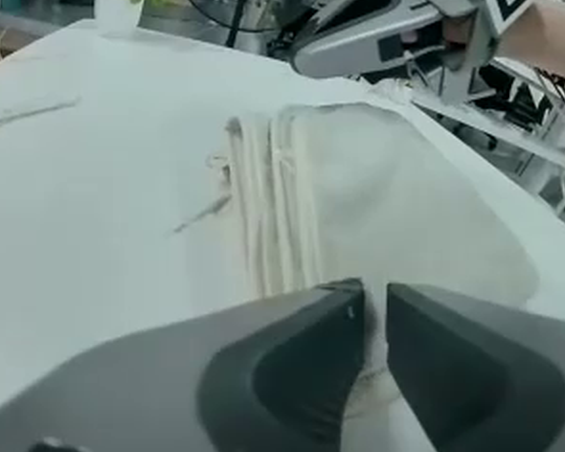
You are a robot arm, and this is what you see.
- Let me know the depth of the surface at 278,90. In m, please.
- 0.39 m.
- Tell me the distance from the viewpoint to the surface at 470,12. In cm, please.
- 11 cm.
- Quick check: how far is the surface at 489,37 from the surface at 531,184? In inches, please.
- 110 in.
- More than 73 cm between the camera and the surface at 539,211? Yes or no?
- No.
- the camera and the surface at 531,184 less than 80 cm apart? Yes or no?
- No.
